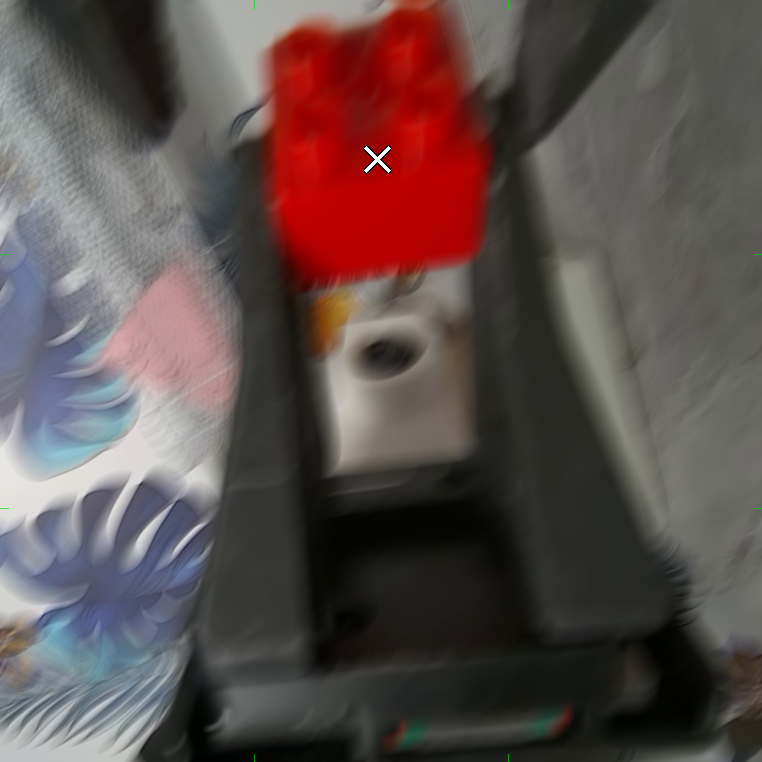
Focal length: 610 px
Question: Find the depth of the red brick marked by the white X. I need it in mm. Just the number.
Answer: 94

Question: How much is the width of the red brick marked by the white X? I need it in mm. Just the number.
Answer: 33

